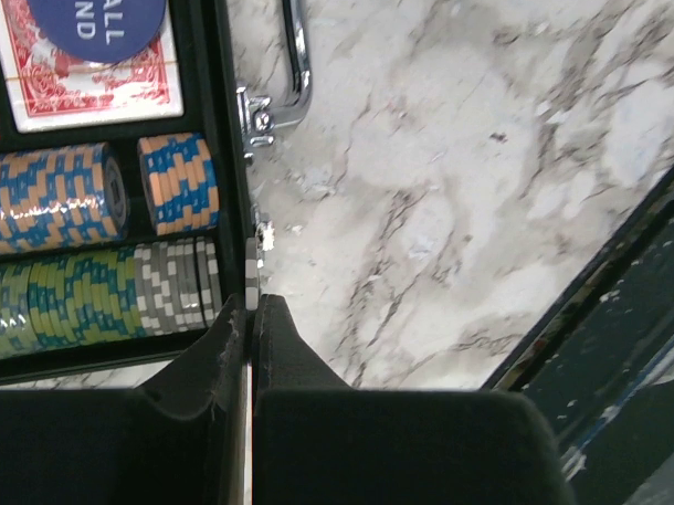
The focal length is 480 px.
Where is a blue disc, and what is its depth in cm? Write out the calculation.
Position in the image: (99, 12)
Edge pixels: (34, 18), (162, 18)
Size in the image = 162 - 34 = 128 px
Actual size ≈ 4.5 cm
Depth = focal length × actual size / size in the image = 480 × 4.5 / 128 = 16.9 cm
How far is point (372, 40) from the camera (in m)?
0.22
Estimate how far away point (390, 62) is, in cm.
22.3
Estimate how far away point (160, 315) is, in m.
0.19
